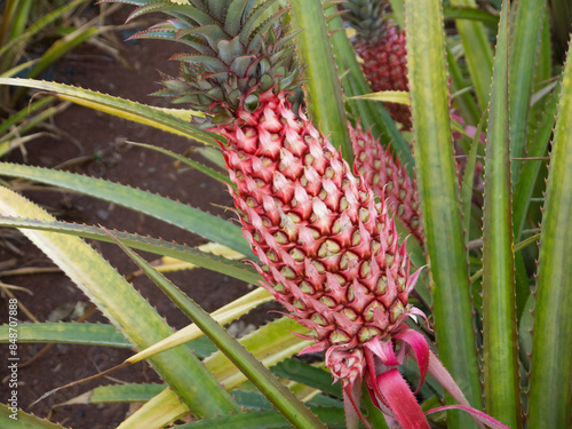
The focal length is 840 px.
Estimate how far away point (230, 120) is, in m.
0.560
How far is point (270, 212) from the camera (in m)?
0.546
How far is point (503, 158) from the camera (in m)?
0.576
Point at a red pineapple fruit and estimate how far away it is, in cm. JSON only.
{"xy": [388, 180], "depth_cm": 69.8}
